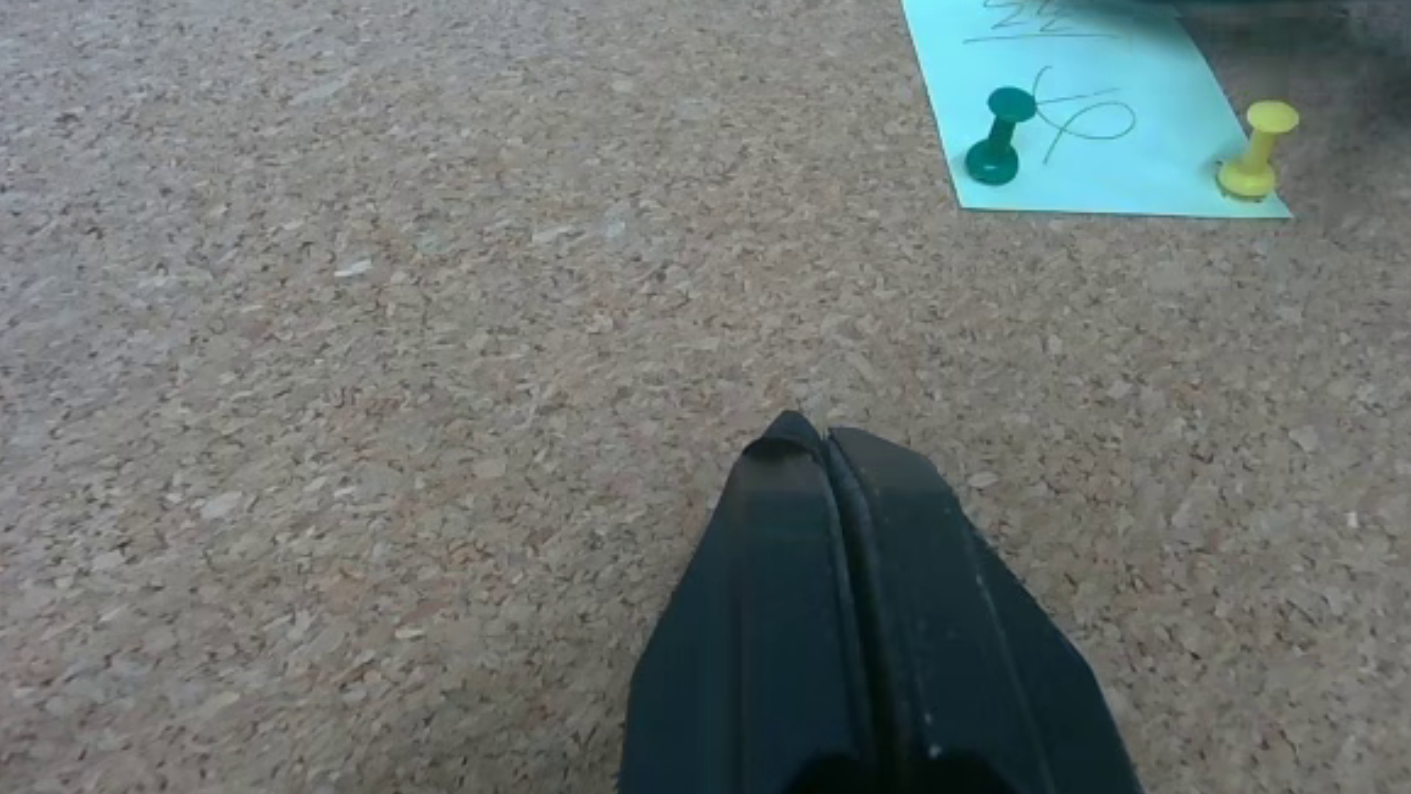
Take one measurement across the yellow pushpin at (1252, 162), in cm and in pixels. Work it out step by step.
Actual size ≈ 1.4 cm
Endpoints: (1241, 196), (1272, 101)
Size in the image = √((1272 - 1241)² + (196 - 101)²) = 100 px
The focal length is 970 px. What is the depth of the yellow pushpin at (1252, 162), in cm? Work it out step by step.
Depth = focal length · actual size / size in the image = 970 · 1.4 / 100 = 13.6 cm
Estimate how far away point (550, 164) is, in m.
0.140
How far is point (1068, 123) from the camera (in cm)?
15.5
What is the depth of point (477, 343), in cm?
11.7
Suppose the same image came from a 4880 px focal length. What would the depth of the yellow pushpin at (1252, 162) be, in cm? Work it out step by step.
Depth = focal length · actual size / size in the image = 4880 · 1.4 / 100 = 68.3 cm
